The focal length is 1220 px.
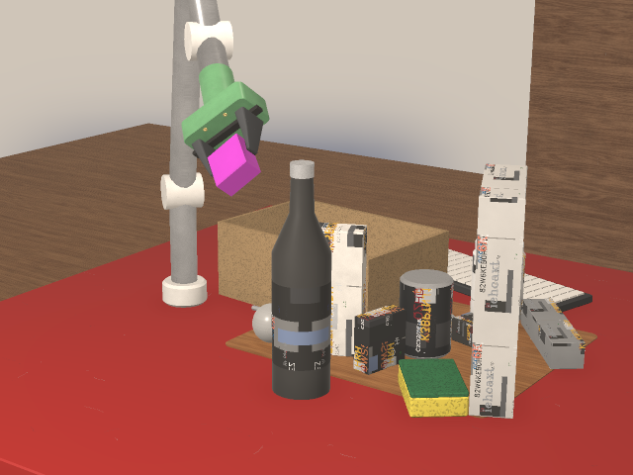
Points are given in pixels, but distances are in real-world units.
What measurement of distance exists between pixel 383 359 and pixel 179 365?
0.277 metres

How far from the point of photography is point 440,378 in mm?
1540

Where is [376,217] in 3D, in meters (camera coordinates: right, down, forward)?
(0.096, -0.032, 1.950)

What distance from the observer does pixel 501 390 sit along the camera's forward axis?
1.495 m

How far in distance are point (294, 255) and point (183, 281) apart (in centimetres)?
42.2

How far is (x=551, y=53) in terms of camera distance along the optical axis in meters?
4.517

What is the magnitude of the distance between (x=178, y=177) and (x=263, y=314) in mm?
264

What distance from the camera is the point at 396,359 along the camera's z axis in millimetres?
1663

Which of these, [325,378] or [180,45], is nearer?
[325,378]

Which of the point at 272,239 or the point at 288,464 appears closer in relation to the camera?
the point at 288,464

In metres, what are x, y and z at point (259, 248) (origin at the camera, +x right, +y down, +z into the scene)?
(-0.087, 0.017, 1.861)

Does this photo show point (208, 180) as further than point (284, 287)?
Yes

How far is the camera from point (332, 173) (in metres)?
6.688

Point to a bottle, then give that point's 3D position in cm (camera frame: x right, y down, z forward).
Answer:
(301, 296), at (-1.9, 7.3, 151.6)

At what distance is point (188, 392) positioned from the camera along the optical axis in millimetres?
1576

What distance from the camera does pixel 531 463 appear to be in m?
1.392

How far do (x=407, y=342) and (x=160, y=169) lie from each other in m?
5.182

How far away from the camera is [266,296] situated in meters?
1.873
